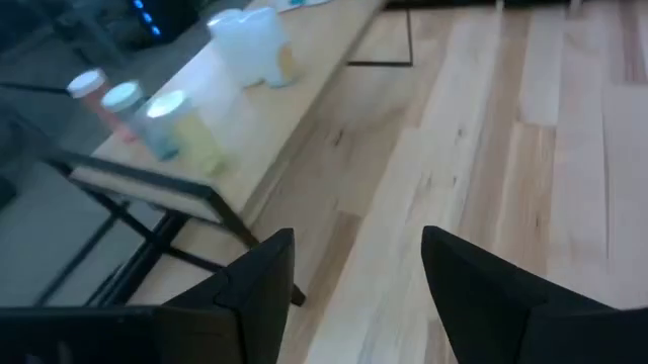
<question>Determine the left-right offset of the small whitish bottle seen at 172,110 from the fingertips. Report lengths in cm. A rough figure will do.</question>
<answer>left 12</answer>
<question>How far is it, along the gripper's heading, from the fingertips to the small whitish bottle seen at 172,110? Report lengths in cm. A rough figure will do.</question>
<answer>13</answer>
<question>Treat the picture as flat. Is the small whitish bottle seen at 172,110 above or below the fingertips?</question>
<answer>above</answer>
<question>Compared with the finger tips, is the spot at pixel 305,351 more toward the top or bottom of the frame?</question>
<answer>bottom</answer>
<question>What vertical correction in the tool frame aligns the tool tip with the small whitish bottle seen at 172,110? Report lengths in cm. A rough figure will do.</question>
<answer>up 3</answer>
